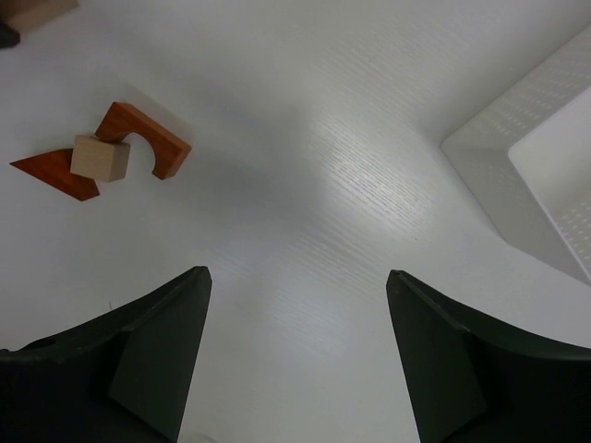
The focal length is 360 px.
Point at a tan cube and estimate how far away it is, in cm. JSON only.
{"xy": [97, 161], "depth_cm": 27.2}
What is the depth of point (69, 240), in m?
0.32
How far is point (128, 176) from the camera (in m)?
0.30
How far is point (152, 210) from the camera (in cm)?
31.2
